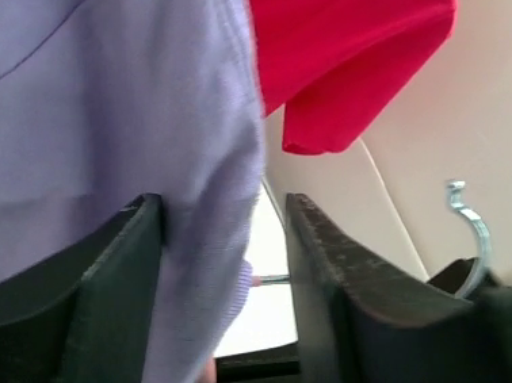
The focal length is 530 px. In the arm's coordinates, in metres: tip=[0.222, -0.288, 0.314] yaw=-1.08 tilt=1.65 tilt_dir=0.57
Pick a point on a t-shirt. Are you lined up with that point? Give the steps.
T-shirt: pixel (29, 48)
Where the gripper would land if it went straight down: (221, 202)
Gap right in the image ≈ -0.061 m
Gap up in the image ≈ 0.027 m
Image right, in the arm's axes = (cos(yaw), sin(yaw)) = (cos(-1.08), sin(-1.08)) = (0.471, -0.882)
Image up, in the arm's axes = (-sin(yaw), cos(yaw)) = (0.882, 0.471)
Move = gap right * image right + gap up * image up = -0.061 * (0.471, -0.882) + 0.027 * (0.882, 0.471) = (-0.005, 0.067) m
Goal = tip + move = (0.222, -0.288) + (-0.005, 0.067) = (0.217, -0.221) m
Length of the move = sqrt((-0.005)^2 + 0.067^2) = 0.067 m
Lined up (within 0.02 m)? 0.067 >= 0.02, so no
